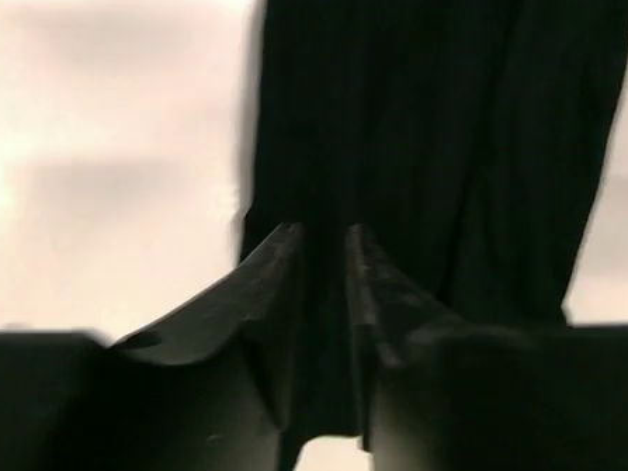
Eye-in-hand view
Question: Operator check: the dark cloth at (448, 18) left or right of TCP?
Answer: Right.

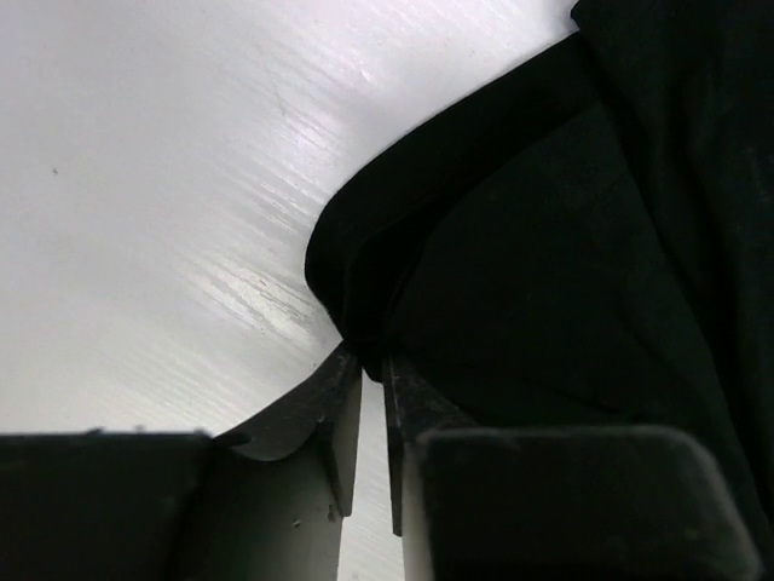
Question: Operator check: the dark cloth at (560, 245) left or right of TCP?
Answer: Right.

